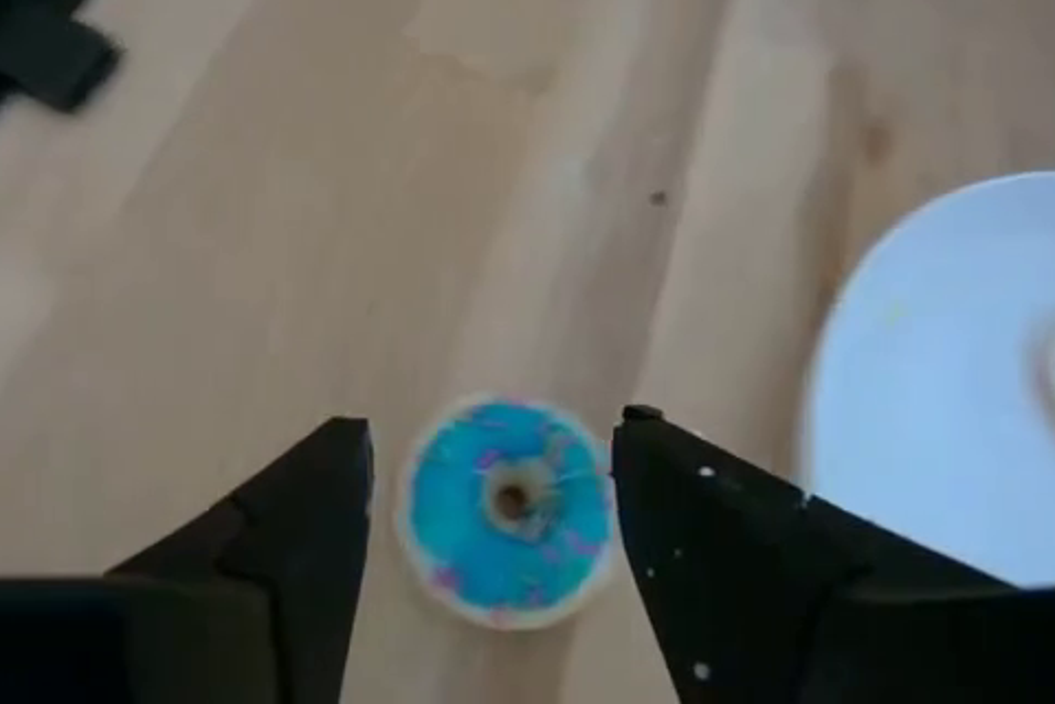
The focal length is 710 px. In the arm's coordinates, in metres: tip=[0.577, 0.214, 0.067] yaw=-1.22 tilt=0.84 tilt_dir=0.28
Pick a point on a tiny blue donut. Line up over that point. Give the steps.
Tiny blue donut: pixel (504, 524)
Going straight down, the gripper lands at: (464, 487)
Gap right in the picture ~ 0.007 m
Gap up in the picture ~ -0.006 m
Picture right, in the arm's axes = (cos(yaw), sin(yaw)) = (cos(-1.22), sin(-1.22)) = (0.344, -0.939)
Picture up, in the arm's axes = (-sin(yaw), cos(yaw)) = (0.939, 0.344)
Move = gap right * picture right + gap up * picture up = 0.007 * (0.344, -0.939) + (-0.006) * (0.939, 0.344) = (-0.003, -0.009) m
Target = tip + move = (0.577, 0.214) + (-0.003, -0.009) = (0.574, 0.205) m
Distance to move = sqrt((-0.003)**2 + (-0.009)**2) = 0.009 m
Lined up before the move (within 0.02 m)? 0.009 < 0.02, so yes
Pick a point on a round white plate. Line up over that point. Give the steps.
Round white plate: pixel (939, 452)
Going straight down, the gripper lands at: (464, 487)
Gap right in the picture ~ 0.103 m
Gap up in the picture ~ 0.010 m
Picture right, in the arm's axes = (cos(yaw), sin(yaw)) = (cos(-1.22), sin(-1.22)) = (0.344, -0.939)
Picture up, in the arm's axes = (-sin(yaw), cos(yaw)) = (0.939, 0.344)
Move = gap right * picture right + gap up * picture up = 0.103 * (0.344, -0.939) + 0.010 * (0.939, 0.344) = (0.045, -0.093) m
Target = tip + move = (0.577, 0.214) + (0.045, -0.093) = (0.622, 0.121) m
Distance to move = sqrt(0.045**2 + (-0.093)**2) = 0.103 m
Lined up before the move (within 0.02 m)? 0.103 >= 0.02, so no
